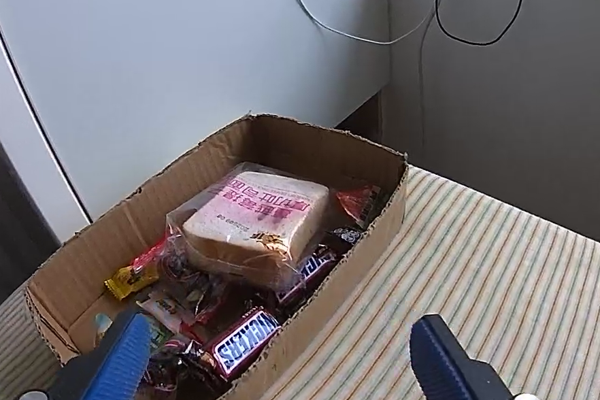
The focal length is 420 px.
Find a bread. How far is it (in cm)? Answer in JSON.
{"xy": [257, 228], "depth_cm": 26.8}
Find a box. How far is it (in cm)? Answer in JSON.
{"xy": [64, 295], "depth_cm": 28.7}
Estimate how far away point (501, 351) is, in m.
0.235
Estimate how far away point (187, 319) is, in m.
0.273
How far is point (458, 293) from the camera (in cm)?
27.6
